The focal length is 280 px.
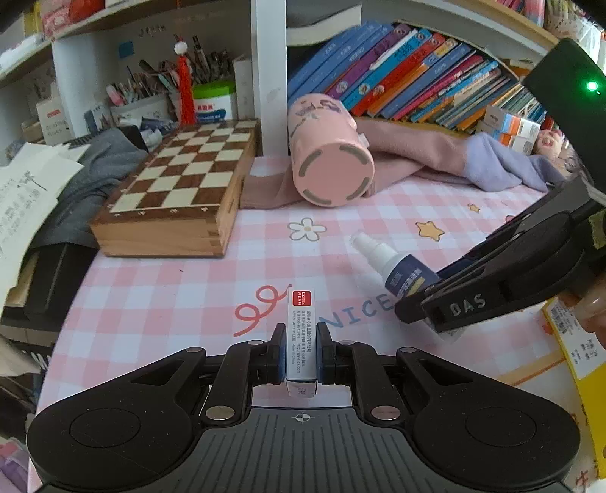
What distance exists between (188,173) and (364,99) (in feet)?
1.108

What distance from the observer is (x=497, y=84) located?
0.392 metres

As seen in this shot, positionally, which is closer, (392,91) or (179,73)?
(179,73)

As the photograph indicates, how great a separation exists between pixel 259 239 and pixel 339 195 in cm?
10.2

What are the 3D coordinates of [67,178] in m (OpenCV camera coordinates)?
(-0.284, -0.100, 0.240)

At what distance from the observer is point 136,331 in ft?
0.668

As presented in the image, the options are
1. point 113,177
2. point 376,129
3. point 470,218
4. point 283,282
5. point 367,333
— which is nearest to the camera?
point 367,333

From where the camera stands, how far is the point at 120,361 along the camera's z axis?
0.598ft

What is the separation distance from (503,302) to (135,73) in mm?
712

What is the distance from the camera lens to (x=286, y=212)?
31.7cm

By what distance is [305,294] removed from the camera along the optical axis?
0.495 ft

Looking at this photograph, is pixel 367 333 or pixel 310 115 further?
pixel 310 115

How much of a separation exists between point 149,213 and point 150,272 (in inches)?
2.29

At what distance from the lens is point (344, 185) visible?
0.296 meters

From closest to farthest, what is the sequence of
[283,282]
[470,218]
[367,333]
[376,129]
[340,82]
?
[367,333], [283,282], [470,218], [376,129], [340,82]

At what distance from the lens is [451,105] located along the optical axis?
441mm

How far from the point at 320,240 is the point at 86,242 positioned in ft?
0.893

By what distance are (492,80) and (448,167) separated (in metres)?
0.283

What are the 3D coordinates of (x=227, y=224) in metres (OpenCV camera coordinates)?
(-0.076, -0.036, 0.269)

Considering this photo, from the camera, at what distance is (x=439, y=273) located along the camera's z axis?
7.85 inches

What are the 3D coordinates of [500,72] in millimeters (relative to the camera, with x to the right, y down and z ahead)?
(400, -387, 375)

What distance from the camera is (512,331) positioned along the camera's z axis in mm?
208

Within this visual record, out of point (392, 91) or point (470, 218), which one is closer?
point (470, 218)
